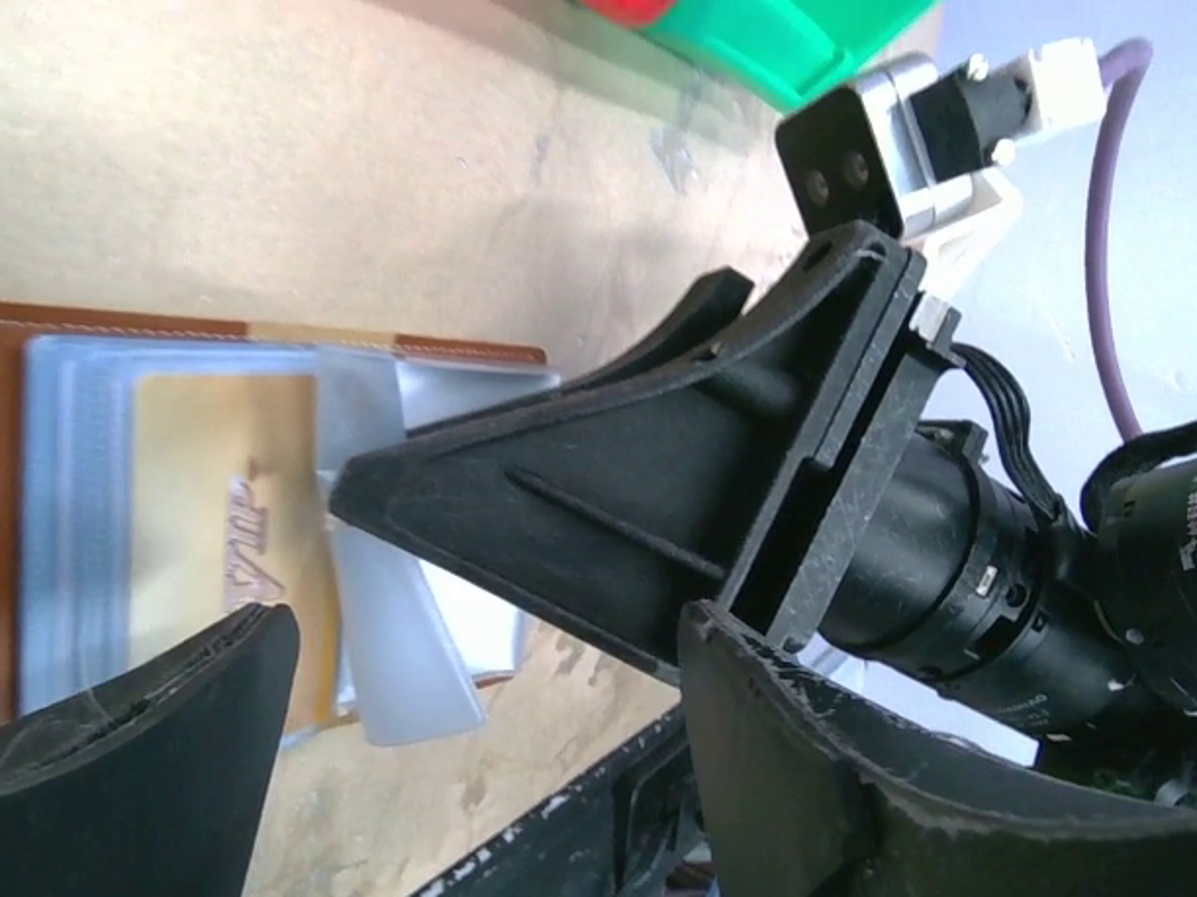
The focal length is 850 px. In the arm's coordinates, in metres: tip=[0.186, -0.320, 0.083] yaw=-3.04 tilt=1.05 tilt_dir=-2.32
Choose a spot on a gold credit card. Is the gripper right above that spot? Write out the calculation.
Gold credit card: at (220, 510)
Where the gripper would land: (267, 554)
Error right in the picture ≈ -0.011 m
Error up in the picture ≈ 0.012 m
Picture right, in the arm's axes = (cos(yaw), sin(yaw)) = (cos(-3.04), sin(-3.04)) = (-0.995, -0.101)
Picture up, in the arm's axes = (-sin(yaw), cos(yaw)) = (0.101, -0.995)
Move = error right · picture right + error up · picture up = -0.011 · (-0.995, -0.101) + 0.012 · (0.101, -0.995) = (0.012, -0.011) m
New position = tip + move = (0.186, -0.320) + (0.012, -0.011) = (0.198, -0.331) m
Length of the move = √(0.012² + (-0.011)²) = 0.016 m
Lined up (within 0.02 m)? 0.016 < 0.02, so yes
